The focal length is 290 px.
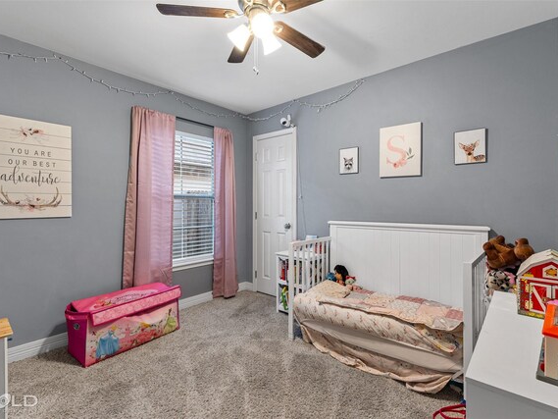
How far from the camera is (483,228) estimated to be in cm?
217

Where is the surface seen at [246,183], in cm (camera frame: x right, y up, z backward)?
(-45, 35, -397)

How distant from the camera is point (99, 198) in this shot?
264 cm

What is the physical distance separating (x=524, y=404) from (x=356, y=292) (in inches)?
79.6

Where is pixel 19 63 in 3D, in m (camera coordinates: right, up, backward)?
(-1.98, 1.11, -2.22)

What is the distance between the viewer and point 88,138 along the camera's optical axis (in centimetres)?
257

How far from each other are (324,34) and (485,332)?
6.92 ft

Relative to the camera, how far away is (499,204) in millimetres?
2153

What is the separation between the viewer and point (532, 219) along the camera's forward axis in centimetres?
203

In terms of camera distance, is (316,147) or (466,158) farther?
(316,147)

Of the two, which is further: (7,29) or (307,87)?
(307,87)

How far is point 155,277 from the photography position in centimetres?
297

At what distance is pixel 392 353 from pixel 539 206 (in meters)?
1.48

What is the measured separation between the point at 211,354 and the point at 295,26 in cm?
254

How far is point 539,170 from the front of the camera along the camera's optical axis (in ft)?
6.55

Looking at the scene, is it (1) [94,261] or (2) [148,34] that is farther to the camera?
(1) [94,261]

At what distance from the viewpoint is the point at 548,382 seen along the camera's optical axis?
2.14 feet

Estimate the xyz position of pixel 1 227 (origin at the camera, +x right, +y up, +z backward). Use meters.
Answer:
(-2.05, -0.13, -2.16)

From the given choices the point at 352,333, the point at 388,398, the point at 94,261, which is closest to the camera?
the point at 388,398

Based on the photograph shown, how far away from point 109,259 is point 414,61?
3313 millimetres

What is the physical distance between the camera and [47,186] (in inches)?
91.8

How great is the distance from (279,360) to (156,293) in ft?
3.96

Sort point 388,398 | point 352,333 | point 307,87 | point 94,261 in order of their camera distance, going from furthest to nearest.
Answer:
point 307,87 → point 94,261 → point 352,333 → point 388,398
